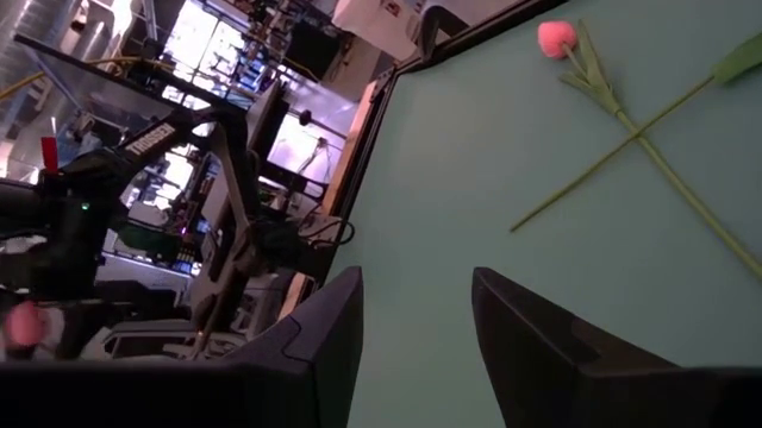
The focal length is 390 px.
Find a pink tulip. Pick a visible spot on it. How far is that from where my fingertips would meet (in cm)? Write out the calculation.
Where the fingertips would meet: at (422, 282), depth ~ 10.9 cm
Pink tulip: at (25, 320), depth ~ 39.6 cm
Ahead = object depth - fingertip depth = 39.6 - 10.9 = 28.7 cm
Right of the fingertips ~ -38.1 cm
Down from the fingertips ~ 8.9 cm
Straight-line distance = sqrt(ahead**2 + right**2 + down**2) = sqrt(28.7**2 + (-38.1)**2 + 8.9**2) = 48.5 cm
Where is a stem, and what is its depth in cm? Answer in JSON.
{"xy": [703, 85], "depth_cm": 27.1}
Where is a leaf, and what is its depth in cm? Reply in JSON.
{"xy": [734, 70], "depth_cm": 25.3}
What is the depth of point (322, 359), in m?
0.063
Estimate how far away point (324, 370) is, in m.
0.066
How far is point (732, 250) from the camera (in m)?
0.226
